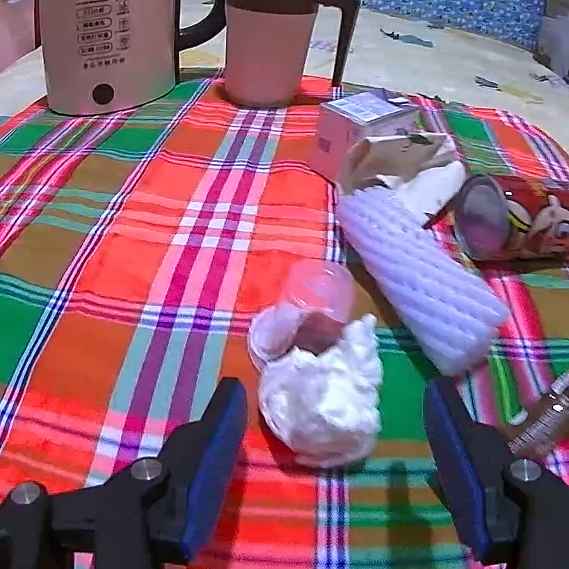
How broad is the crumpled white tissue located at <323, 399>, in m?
Approximately 0.042 m
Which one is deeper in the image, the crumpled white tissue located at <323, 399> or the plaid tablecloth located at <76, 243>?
The plaid tablecloth
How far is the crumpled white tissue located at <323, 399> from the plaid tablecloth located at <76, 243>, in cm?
Approximately 16.8 cm
